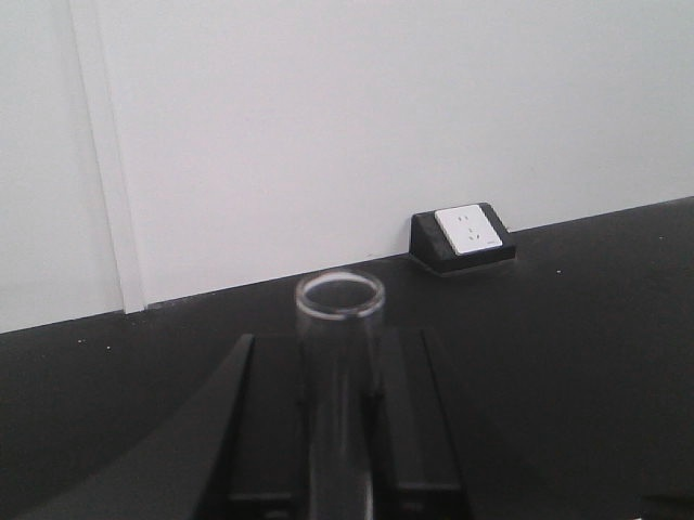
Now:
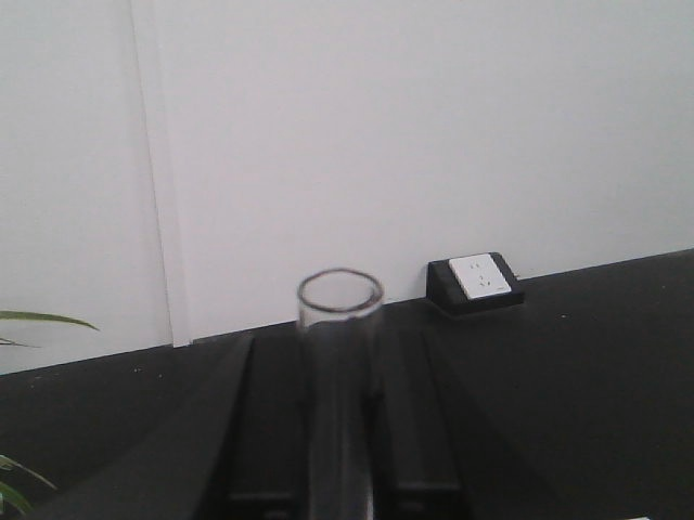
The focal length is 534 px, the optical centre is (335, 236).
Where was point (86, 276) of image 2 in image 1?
[14, 235]
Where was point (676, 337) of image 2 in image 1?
[681, 292]
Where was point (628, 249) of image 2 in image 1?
[624, 198]
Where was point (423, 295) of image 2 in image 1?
[407, 250]
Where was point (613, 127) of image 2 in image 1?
[616, 62]
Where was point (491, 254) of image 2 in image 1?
[481, 204]
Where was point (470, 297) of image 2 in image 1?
[458, 252]
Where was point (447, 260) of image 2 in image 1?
[433, 212]
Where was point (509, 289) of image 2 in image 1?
[499, 243]
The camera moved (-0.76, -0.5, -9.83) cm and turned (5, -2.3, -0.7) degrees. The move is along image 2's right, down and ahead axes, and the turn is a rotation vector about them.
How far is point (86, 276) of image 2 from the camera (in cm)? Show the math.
Match in image 1: (14, 235)
Lens distortion: small
With the camera's turn undone = (14, 235) rotated by (-5, 2.3, 0.7) degrees = (41, 277)
Parallax in x = 41 − 86 = -45 px
Pixels from centre = 41 − 335 = -294 px
Depth = (focal length × move right − pixels from centre × move ahead) / parallax = (534 × (-0.76) − (-294) × (-9.83)) / (-45) = (-405.84 − 2890.02) / (-45) = -3295.86 / (-45) = 73.2 cm
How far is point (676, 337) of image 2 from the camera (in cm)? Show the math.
Match in image 1: (681, 292)
Lens distortion: small
With the camera's turn undone = (681, 292) rotated by (-5, 2.3, 0.7) degrees = (716, 346)
Parallax in x = 716 − 676 = 40 px
Pixels from centre = 716 − 335 = 381 px
Depth = (focal length × move right − pixels from centre × move ahead) / parallax = (534 × (-0.76) − 381 × (-9.83)) / 40 = (-405.84 − (-3745.23)) / 40 = 3339.39 / 40 = 83.5 cm
